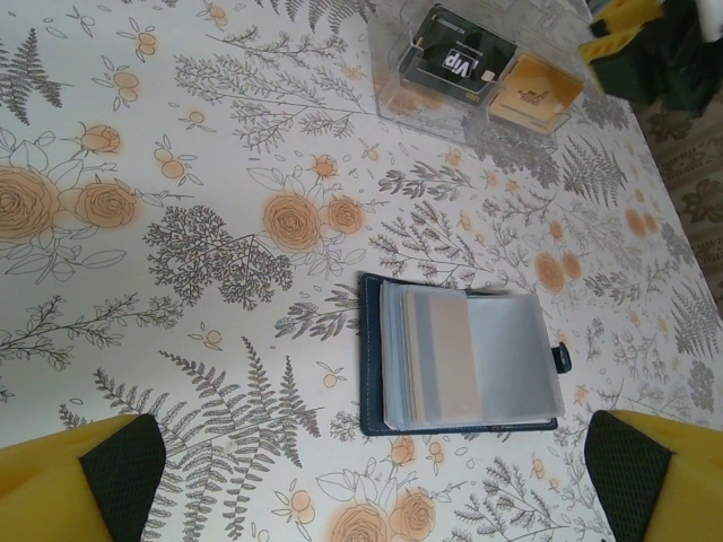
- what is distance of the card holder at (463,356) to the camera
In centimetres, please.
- Roughly 31.1 centimetres.
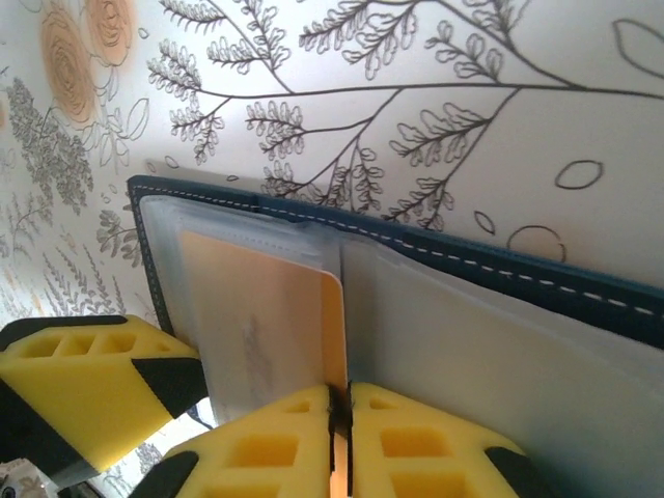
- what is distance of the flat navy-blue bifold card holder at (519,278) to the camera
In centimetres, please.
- Roughly 6.4 centimetres.
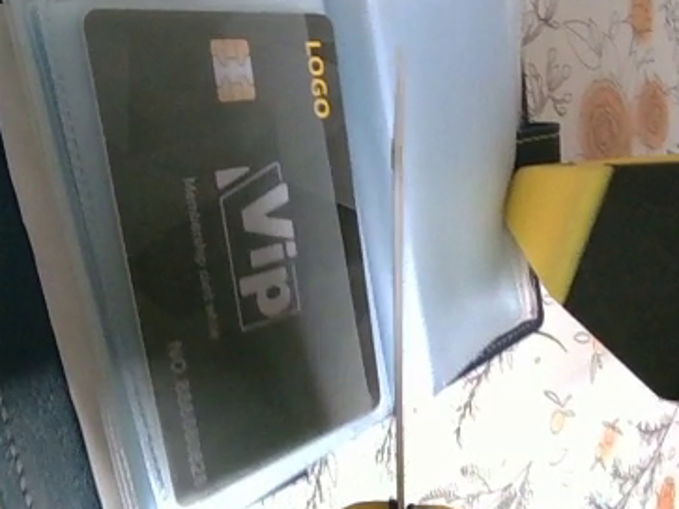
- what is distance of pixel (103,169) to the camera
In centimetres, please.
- Roughly 11.9 centimetres.
